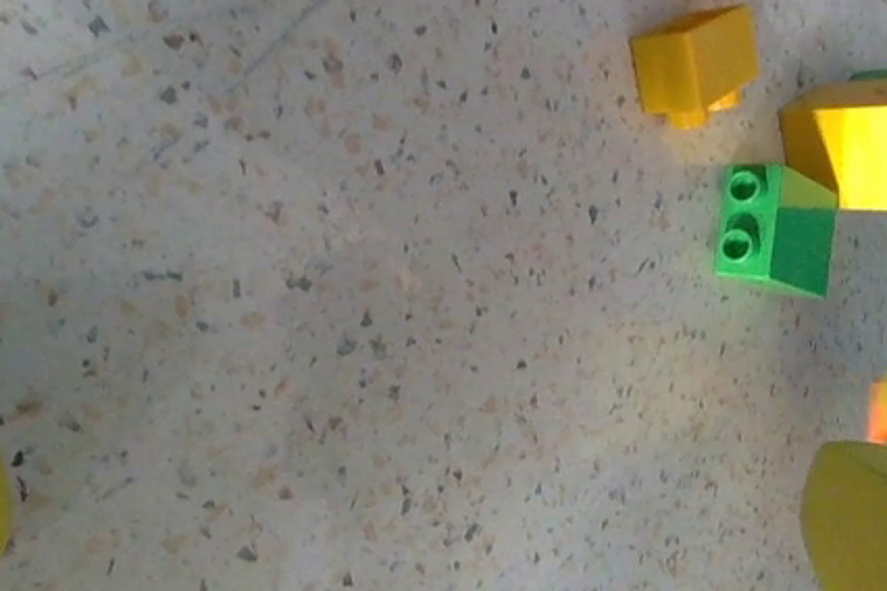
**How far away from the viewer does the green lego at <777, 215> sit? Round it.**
~8 inches

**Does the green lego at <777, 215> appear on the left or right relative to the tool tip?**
Right

